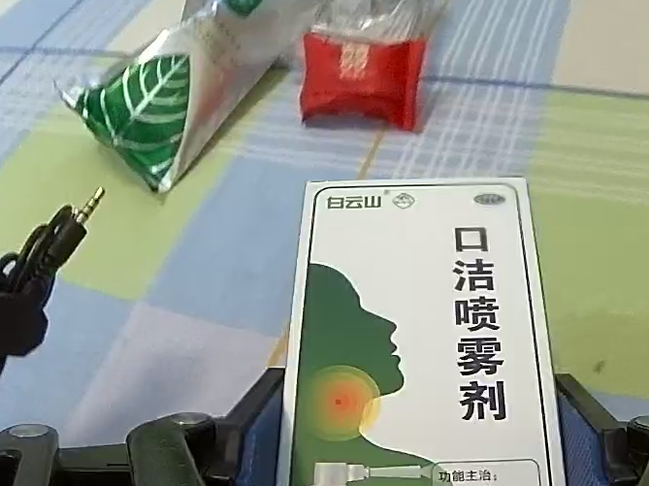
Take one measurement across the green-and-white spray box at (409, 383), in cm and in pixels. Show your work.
True size ≈ 4.8 cm
Endpoints: (286, 379), (554, 388)
Apparent size = sqrt((554 - 286)^2 + (388 - 379)^2) = 268 px
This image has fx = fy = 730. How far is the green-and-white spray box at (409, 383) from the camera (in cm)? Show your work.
Depth = focal length * true size / apparent size = 730 * 4.8 / 268 = 13.1 cm
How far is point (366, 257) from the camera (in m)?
0.15
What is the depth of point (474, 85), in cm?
37.0
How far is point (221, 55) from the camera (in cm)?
36.4
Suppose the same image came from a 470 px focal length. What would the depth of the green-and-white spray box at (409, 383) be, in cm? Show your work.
Depth = focal length * true size / apparent size = 470 * 4.8 / 268 = 8.4 cm
